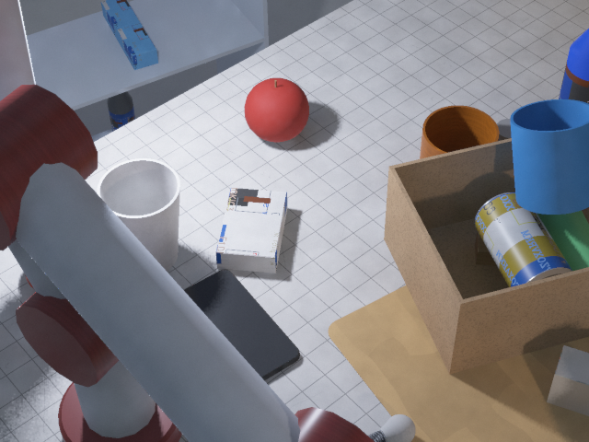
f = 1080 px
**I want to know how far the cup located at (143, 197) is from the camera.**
Roughly 123 centimeters.

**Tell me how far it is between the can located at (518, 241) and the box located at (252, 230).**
Roughly 30 centimeters.

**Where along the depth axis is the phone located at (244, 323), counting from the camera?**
Roughly 118 centimeters.

